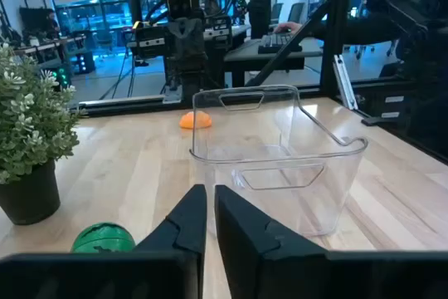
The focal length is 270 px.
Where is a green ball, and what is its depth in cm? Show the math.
Pixel: (104, 237)
Opposite edges: (76, 239), (131, 236)
Span in pixels = √((131 - 76)² + (239 - 236)²) = 55 px
Actual span ≈ 5.1 cm
Distance from the camera = focal length · actual span / span in pixels = 270 · 5.1 / 55 = 25.0 cm
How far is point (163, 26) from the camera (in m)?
0.494
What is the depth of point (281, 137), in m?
0.487
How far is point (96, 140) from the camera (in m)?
0.588
